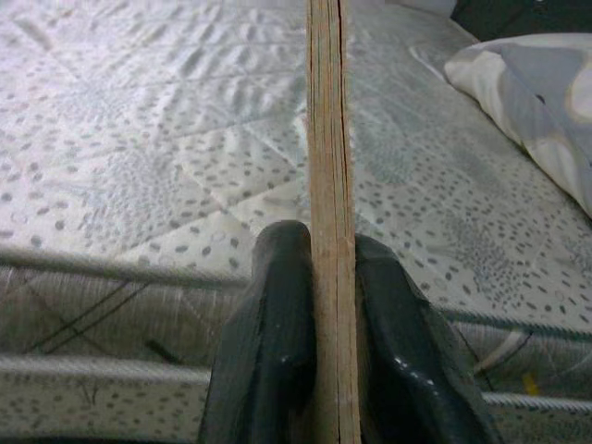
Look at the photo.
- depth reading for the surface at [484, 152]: 0.56 m
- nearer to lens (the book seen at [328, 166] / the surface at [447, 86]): the book seen at [328, 166]
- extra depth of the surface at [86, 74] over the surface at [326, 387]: 0.34 m
